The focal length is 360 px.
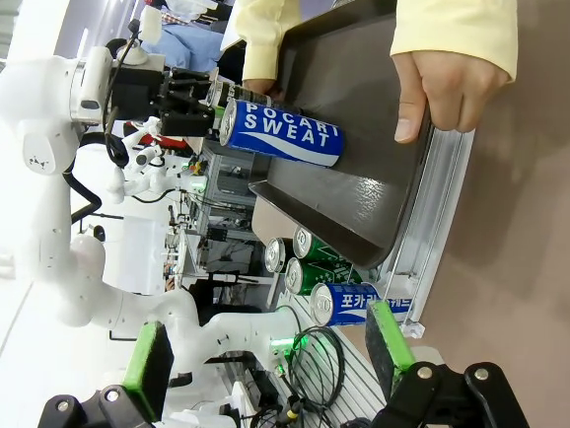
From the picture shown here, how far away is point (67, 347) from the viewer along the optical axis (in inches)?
116.81

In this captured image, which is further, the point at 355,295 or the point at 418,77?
the point at 355,295

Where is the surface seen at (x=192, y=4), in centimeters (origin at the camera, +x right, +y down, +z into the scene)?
(-128.2, -289.2, 423.3)

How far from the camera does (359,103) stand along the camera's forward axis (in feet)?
1.310

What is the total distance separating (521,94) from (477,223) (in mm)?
167

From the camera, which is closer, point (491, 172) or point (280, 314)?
point (491, 172)

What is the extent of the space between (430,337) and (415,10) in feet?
1.263

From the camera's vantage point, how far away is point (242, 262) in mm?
3711

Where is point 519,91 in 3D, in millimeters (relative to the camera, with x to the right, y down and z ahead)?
(275, -147, 341)

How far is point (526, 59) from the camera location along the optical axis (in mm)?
329

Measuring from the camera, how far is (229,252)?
3658 mm

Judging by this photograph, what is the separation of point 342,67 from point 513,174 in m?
0.252

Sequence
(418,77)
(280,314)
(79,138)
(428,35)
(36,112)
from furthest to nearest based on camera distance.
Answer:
1. (280,314)
2. (79,138)
3. (36,112)
4. (418,77)
5. (428,35)

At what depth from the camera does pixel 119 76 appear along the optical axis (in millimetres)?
380

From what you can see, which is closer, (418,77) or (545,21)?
(418,77)

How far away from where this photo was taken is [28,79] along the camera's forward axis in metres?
0.339

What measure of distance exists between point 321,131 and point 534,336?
0.329 m

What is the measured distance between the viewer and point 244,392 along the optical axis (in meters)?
1.214

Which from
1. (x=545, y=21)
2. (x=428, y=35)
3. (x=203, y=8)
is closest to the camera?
(x=428, y=35)

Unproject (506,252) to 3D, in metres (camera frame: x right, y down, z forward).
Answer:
(0.247, 0.043, 0.344)

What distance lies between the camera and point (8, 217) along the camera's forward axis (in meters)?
3.515

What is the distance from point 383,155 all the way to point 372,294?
0.174 m

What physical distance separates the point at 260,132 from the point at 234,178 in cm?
262.9
